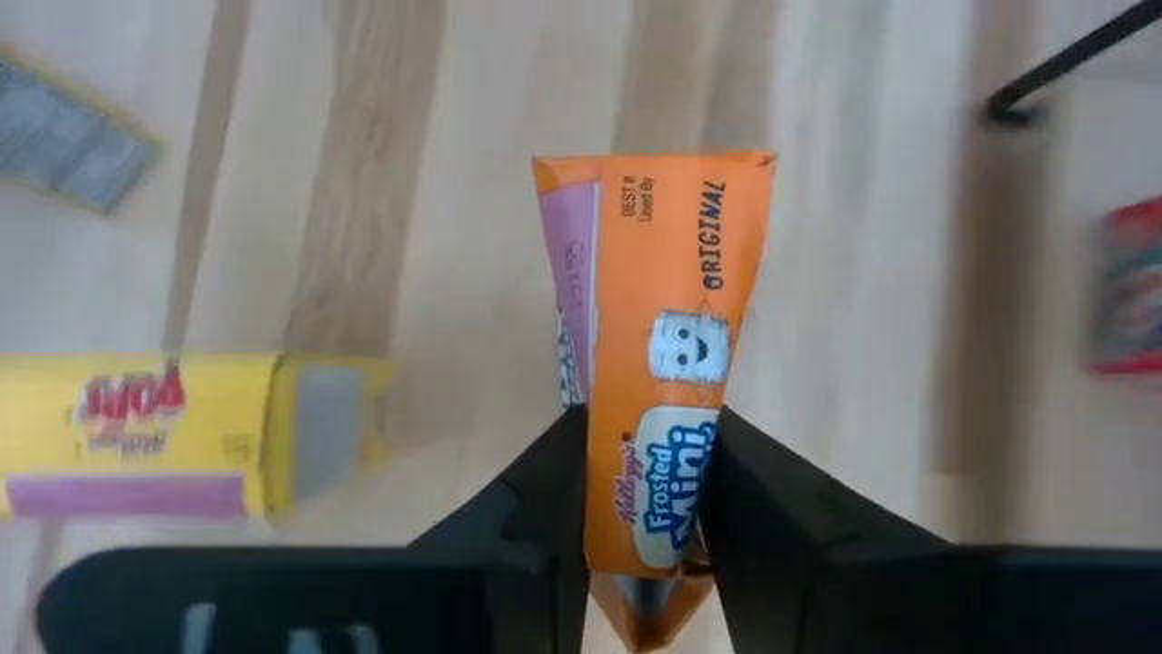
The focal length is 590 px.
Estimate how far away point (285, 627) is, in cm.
3.5
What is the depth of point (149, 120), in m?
0.262
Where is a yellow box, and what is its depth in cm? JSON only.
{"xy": [147, 435], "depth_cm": 14.1}
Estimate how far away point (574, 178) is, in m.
0.087
